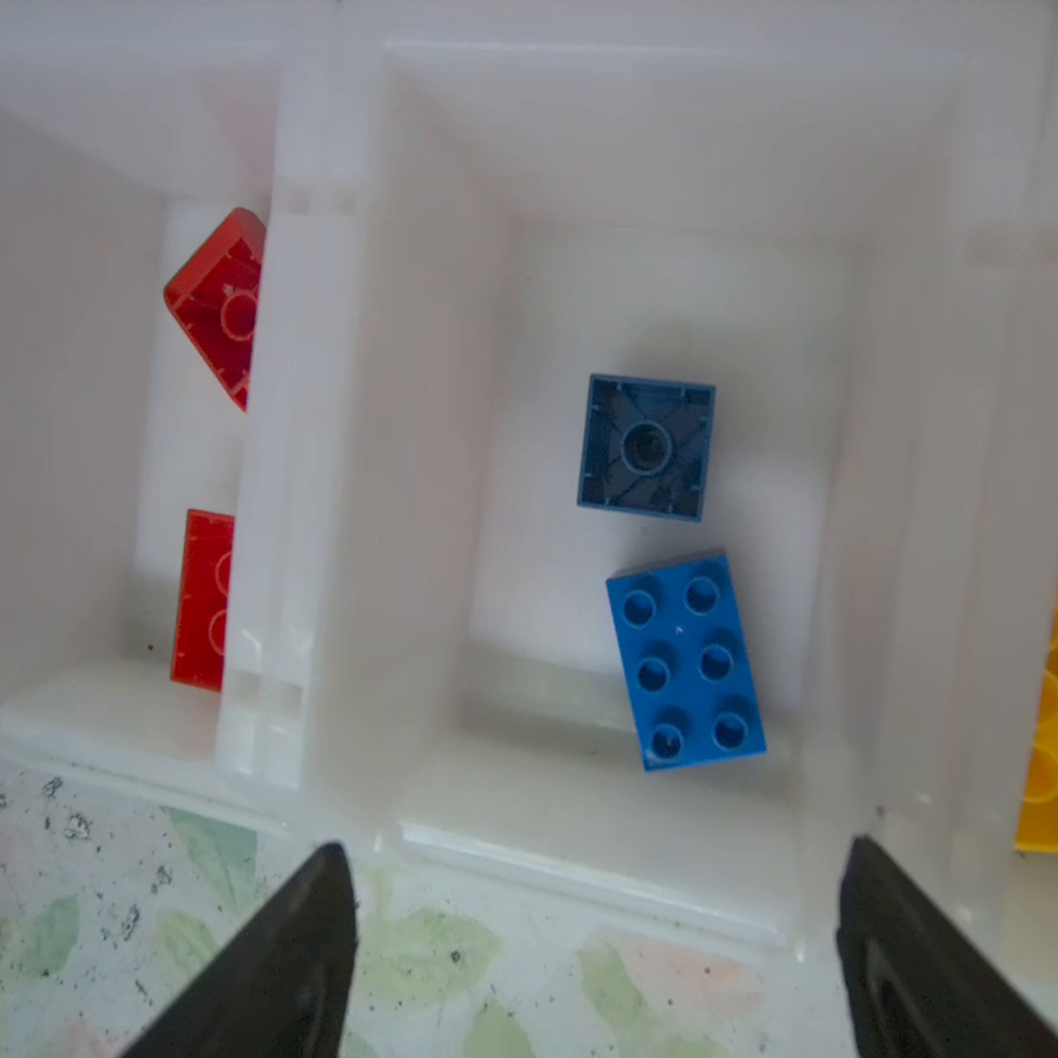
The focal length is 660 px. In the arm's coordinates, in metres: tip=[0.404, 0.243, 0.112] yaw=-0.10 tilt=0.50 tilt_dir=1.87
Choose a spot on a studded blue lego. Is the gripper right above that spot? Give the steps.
Studded blue lego: at (676, 606)
Where the gripper would land: (661, 702)
Offset right in the picture ≈ 0.004 m
Offset up in the picture ≈ 0.022 m
Picture right, in the arm's axes = (cos(yaw), sin(yaw)) = (cos(-0.10), sin(-0.10)) = (0.995, -0.100)
Picture up, in the arm's axes = (-sin(yaw), cos(yaw)) = (0.100, 0.995)
Move = offset right × picture right + offset up × picture up = 0.004 × (0.995, -0.100) + 0.022 × (0.100, 0.995) = (0.006, 0.021) m
Goal = tip + move = (0.404, 0.243) + (0.006, 0.021) = (0.410, 0.264) m
Length of the move = √(0.006² + 0.021²) = 0.022 m
Lined up (within 0.02 m)? 0.022 ≥ 0.02, so no
